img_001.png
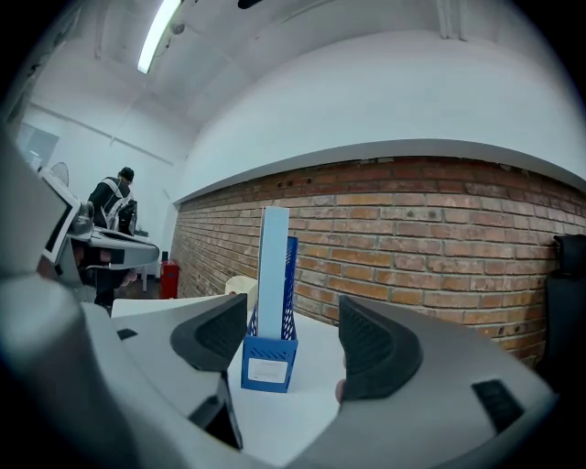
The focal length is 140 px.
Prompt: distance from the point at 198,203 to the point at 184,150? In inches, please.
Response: 64.5 inches

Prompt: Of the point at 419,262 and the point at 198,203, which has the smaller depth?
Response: the point at 419,262

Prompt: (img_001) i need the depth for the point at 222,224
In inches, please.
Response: 41.1 inches

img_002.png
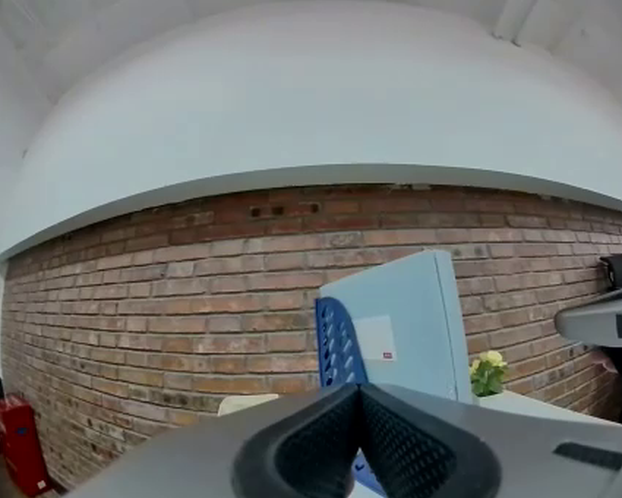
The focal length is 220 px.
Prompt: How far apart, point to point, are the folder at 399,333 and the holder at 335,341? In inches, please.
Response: 4.9 inches

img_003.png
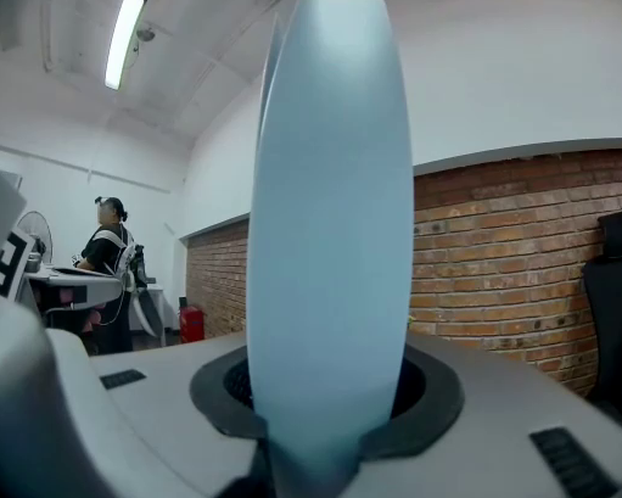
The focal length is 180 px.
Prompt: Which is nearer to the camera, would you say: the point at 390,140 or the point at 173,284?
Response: the point at 390,140

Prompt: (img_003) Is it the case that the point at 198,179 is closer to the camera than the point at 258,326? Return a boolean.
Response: false

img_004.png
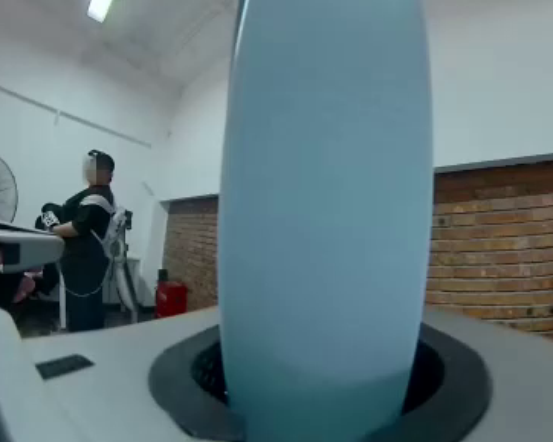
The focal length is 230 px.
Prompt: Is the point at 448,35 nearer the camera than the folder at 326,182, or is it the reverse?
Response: the folder at 326,182

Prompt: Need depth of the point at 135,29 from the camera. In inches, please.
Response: 78.4 inches

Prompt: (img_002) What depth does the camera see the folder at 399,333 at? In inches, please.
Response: 8.9 inches

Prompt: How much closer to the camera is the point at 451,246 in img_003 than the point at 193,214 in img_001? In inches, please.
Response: 35.0 inches

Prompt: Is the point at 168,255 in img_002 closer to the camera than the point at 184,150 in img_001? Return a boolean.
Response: true

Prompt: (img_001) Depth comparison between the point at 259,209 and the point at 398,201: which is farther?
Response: the point at 259,209

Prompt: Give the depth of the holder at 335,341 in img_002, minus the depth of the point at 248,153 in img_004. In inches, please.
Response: 10.4 inches

